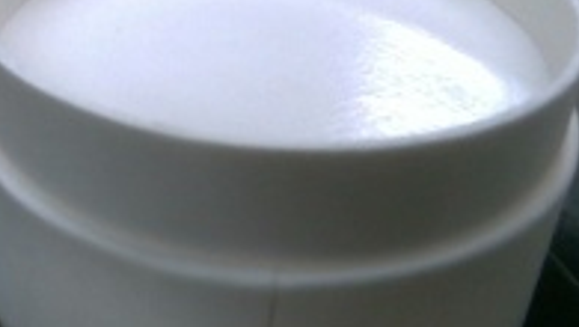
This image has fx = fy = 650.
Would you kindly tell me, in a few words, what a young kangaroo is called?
A joey
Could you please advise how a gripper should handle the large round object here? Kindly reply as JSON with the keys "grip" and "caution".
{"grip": "Hold the sides gently and evenly", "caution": "Avoid squeezing hard, as the wall could bend or dent"}
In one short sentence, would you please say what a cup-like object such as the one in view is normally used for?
It is normally used to hold drinks or other contents.
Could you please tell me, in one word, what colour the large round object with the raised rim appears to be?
White
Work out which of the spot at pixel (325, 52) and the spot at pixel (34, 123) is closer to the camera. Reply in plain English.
The spot at pixel (34, 123), it seems.
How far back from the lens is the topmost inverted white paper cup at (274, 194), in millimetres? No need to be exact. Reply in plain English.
Its depth is about 48 millimetres.
